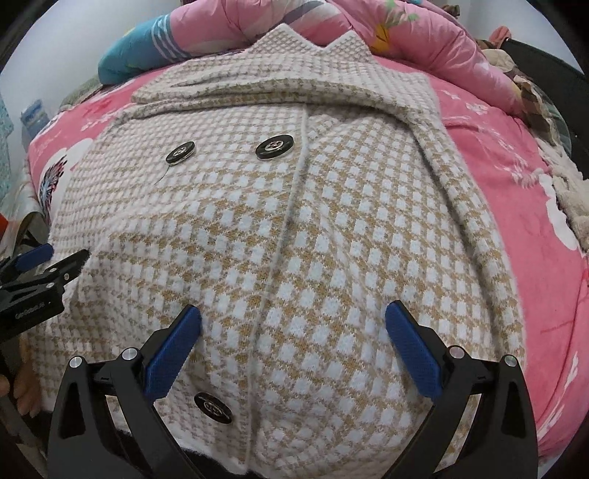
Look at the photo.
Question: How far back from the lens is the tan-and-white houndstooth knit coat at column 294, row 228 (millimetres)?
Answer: About 115 millimetres

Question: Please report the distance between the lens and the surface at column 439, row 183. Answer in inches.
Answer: About 5.7 inches

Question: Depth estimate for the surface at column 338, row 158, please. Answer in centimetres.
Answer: About 14.6 centimetres

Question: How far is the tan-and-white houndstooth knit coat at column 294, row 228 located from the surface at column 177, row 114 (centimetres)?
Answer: About 22.8 centimetres

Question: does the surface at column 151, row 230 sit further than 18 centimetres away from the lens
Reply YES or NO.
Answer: NO

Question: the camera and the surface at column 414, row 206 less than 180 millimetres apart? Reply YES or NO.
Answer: YES

